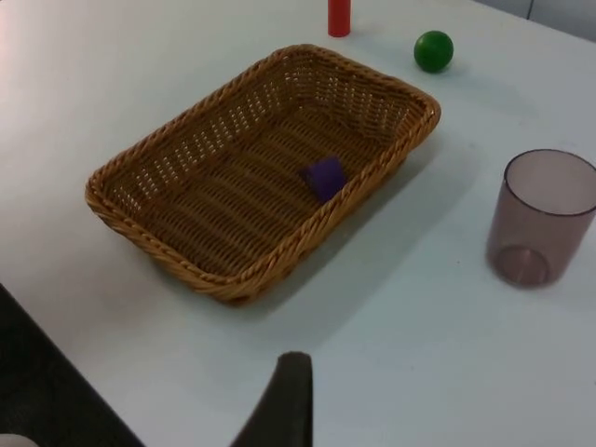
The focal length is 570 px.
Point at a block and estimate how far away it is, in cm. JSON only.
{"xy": [325, 178], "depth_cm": 51.6}
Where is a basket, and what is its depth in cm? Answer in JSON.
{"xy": [169, 250], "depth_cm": 42.9}
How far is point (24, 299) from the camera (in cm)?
48.8
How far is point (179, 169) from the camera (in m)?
0.548
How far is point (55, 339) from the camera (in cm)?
46.0
